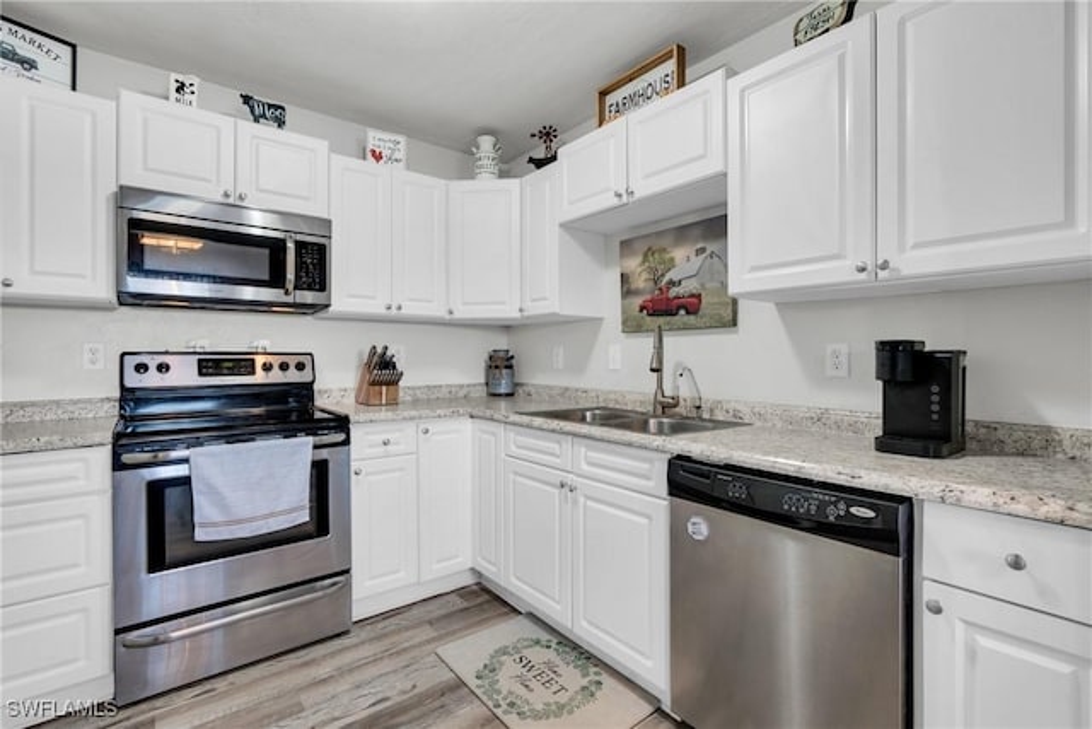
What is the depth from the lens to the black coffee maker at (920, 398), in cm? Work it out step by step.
Edge pixels: (920, 340), (920, 457)
True size parallel to the image plane ≈ 30.7 cm
Size in the image = 457 − 340 = 117 px
Focal length ≈ 510 px
Distance = focal length × true size ÷ size in the image = 510 × 30.7 ÷ 117 = 133.8 cm
